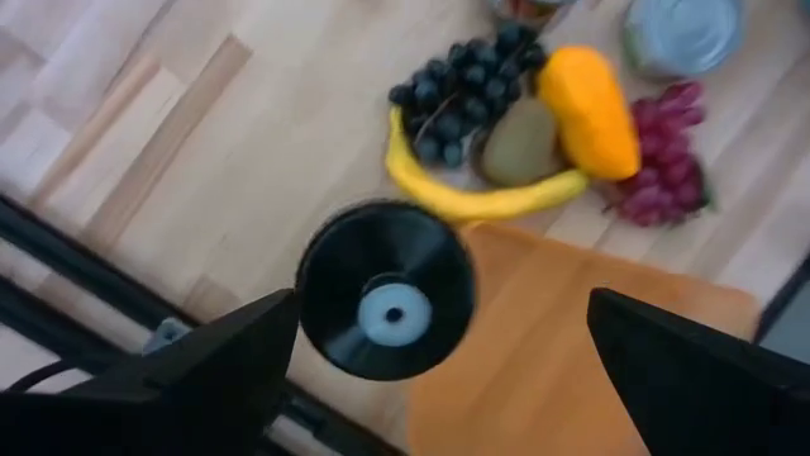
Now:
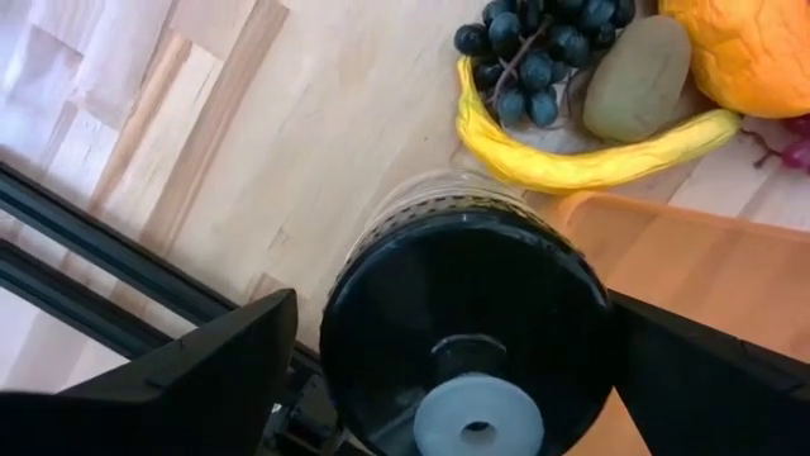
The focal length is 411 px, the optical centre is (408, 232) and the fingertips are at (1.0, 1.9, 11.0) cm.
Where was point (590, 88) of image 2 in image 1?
[487, 143]
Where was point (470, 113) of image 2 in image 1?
[396, 152]
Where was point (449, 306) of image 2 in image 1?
[379, 256]
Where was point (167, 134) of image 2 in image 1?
[124, 141]
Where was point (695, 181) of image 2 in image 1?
[562, 221]
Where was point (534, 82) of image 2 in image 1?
[447, 135]
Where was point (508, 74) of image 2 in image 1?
[427, 126]
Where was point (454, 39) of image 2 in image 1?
[389, 94]
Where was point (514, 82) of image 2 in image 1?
[432, 133]
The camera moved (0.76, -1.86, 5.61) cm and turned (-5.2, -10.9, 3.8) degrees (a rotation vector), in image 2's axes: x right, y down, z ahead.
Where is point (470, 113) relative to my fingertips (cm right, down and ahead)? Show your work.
Match in image 1: (396, 152)
Lens distortion: small
With the camera's turn undone = (396, 152) rotated by (5.2, 10.9, -3.8) degrees = (469, 110)
Parallax in y = 110 − 113 = -3 px, too small to triangulate
Depth by eye ≈ 25.7 cm
Right of the camera = (x − centre x) × depth ÷ focal length = (470 − 408) × 25.7 ÷ 411 = 3.9 cm
Down from the camera = (y − centre y) × depth ÷ focal length = (113 − 232) × 25.7 ÷ 411 = -7.4 cm
Offset = (right, down, depth) − fingertips = (3.9, -7.4, 25.7) − (1.0, 1.9, 11.0) = (2.9, -9.3, 14.7) cm
Would the fingertips close on that exact spot? no
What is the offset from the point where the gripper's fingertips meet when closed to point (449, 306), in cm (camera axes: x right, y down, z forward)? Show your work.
Match in image 1: (379, 256)
Lens distortion: small
With the camera's turn undone = (379, 256) rotated by (5.2, 10.9, -3.8) degrees = (458, 218)
Parallax in y = 218 − 306 = -88 px
Pixels from centre = 218 − 232 = -14 px
Depth = (focal length × move down − pixels from centre × move ahead) ÷ parallax = (411 × (-1.86) − (-14) × 5.61) ÷ (-88) = (-764.46 − (-78.54)) ÷ (-88) = -685.92 ÷ (-88) = 7.8 cm
Right of the camera = (x − centre x) × depth ÷ focal length = (449 − 408) × 7.8 ÷ 411 = 0.8 cm
Down from the camera = (y − centre y) × depth ÷ focal length = (306 − 232) × 7.8 ÷ 411 = 1.4 cm
Offset = (right, down, depth) − fingertips = (0.8, 1.4, 7.8) − (1.0, 1.9, 11.0) = (-0.2, -0.5, -3.2) cm
Would the fingertips close on that exact spot? maybe
